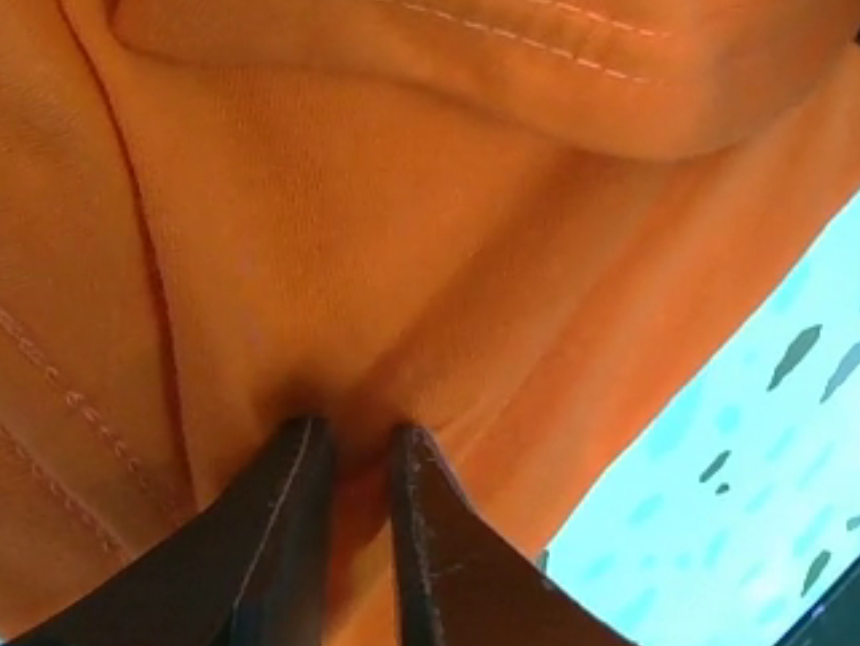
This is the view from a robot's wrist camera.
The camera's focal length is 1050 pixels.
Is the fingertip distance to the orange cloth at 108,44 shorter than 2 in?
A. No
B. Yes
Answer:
A
